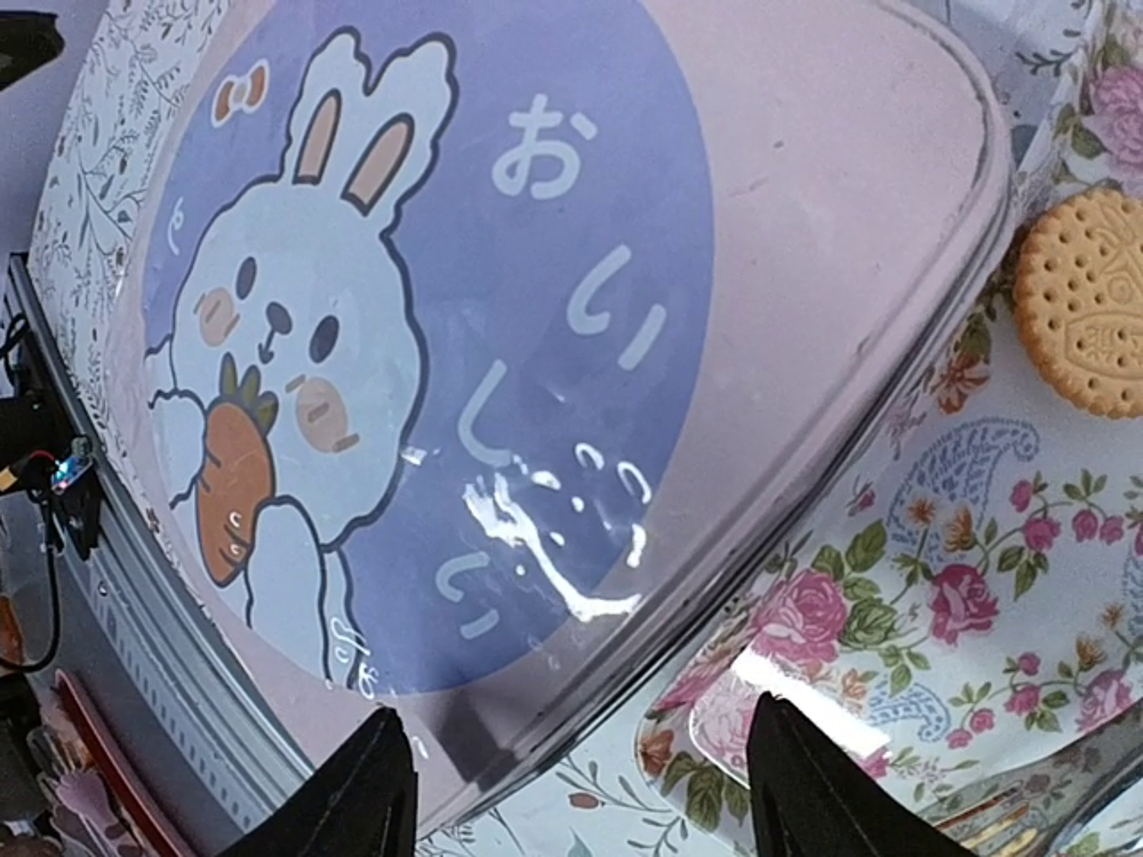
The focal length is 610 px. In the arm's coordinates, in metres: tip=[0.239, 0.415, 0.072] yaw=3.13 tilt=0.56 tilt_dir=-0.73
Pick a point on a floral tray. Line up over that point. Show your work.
Floral tray: pixel (954, 597)
Where the gripper would land: (581, 736)
Offset right in the picture ≈ 0.067 m
Offset up in the picture ≈ 0.008 m
Picture right, in the arm's axes = (cos(yaw), sin(yaw)) = (cos(3.13), sin(3.13)) = (-1.000, 0.012)
Picture up, in the arm's axes = (-sin(yaw), cos(yaw)) = (-0.012, -1.000)
Move = offset right × picture right + offset up × picture up = 0.067 × (-1.000, 0.012) + 0.008 × (-0.012, -1.000) = (-0.067, -0.007) m
Target = tip + move = (0.239, 0.415) + (-0.067, -0.007) = (0.172, 0.408) m
Distance to move = √((-0.067)² + (-0.007)²) = 0.067 m
Lined up already (within 0.02 m)? 0.067 ≥ 0.02, so no
